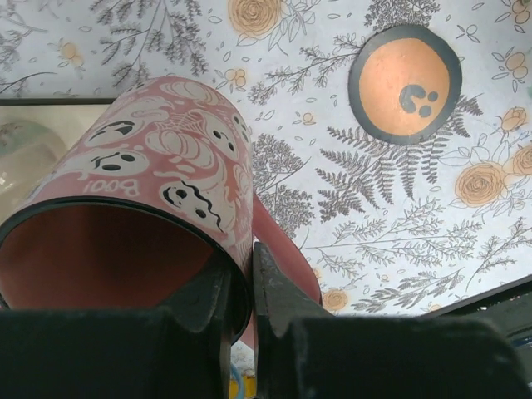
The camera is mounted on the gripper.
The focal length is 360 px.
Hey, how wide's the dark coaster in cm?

8.7 cm

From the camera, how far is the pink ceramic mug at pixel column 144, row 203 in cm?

9.7 cm

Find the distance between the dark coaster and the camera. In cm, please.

27.2 cm

